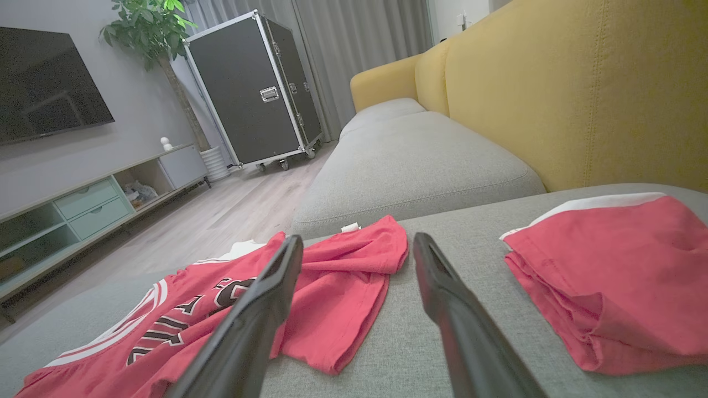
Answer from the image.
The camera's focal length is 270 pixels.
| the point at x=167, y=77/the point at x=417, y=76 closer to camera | the point at x=417, y=76 |
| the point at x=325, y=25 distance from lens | 3.03 meters |
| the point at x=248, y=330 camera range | 0.07 meters |
